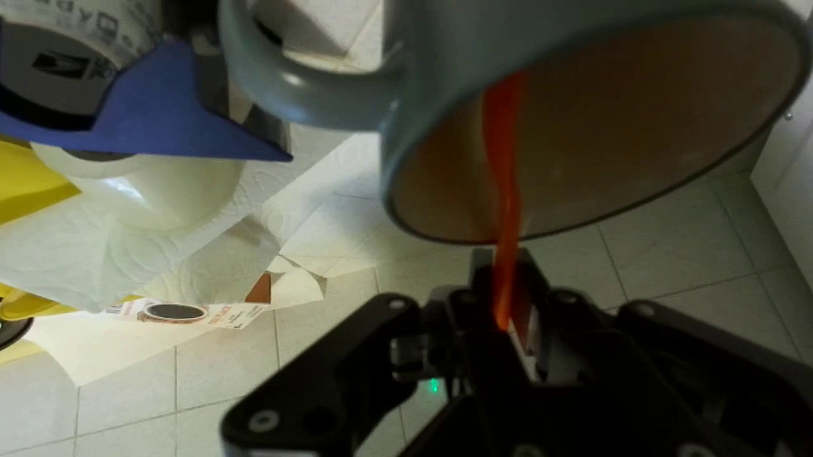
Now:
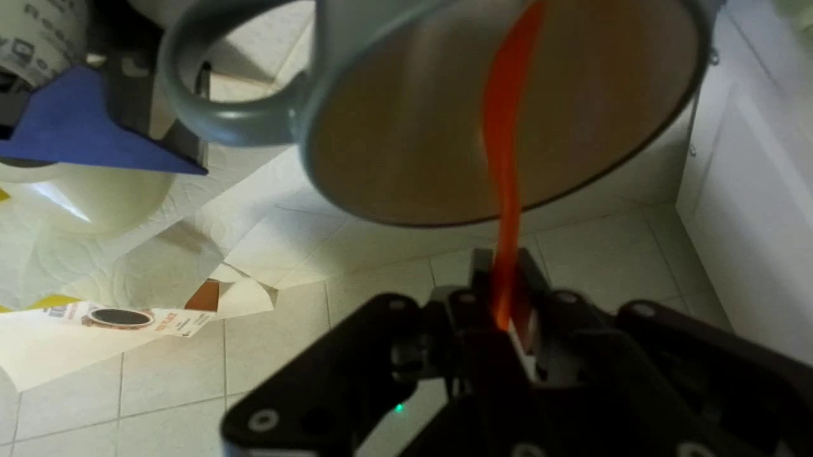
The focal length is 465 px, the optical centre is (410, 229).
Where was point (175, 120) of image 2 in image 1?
[253, 104]
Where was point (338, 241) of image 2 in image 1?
[392, 227]
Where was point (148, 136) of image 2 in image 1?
[232, 120]
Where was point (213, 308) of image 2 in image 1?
[267, 300]
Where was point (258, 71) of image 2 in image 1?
[330, 45]
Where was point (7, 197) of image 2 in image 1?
[78, 193]
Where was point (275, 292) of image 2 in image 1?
[325, 281]
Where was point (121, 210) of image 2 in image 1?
[195, 203]
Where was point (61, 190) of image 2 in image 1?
[137, 184]
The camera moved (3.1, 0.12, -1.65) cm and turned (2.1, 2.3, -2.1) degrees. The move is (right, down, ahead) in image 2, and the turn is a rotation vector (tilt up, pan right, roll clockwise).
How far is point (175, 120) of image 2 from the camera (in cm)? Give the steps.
Same point in image 1: (253, 104)
Lens distortion: small
With the camera's turn undone = (253, 104) rotated by (-2.1, -2.3, 2.1) degrees = (238, 114)
Shift in x = 238 − 175 = 63 px
Pixels from centre = 238 − 410 = -172 px
Depth = (focal length × move right − pixels from centre × move ahead) ÷ shift = (465 × 3.1 − (-172) × (-1.65)) ÷ 63 = (1441.5 − 283.8) ÷ 63 = 1157.7 ÷ 63 = 18.4 cm
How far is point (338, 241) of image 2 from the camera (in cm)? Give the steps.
Same point in image 1: (392, 227)
Lens distortion: small
With the camera's turn undone = (392, 227) rotated by (-2.1, -2.3, 2.1) degrees = (373, 243)
Shift in x = 373 − 338 = 35 px
Pixels from centre = 373 − 410 = -37 px
Depth = (focal length × move right − pixels from centre × move ahead) ÷ shift = (465 × 3.1 − (-37) × (-1.65)) ÷ 35 = (1441.5 − 61.05) ÷ 35 = 1380.45 ÷ 35 = 39.4 cm
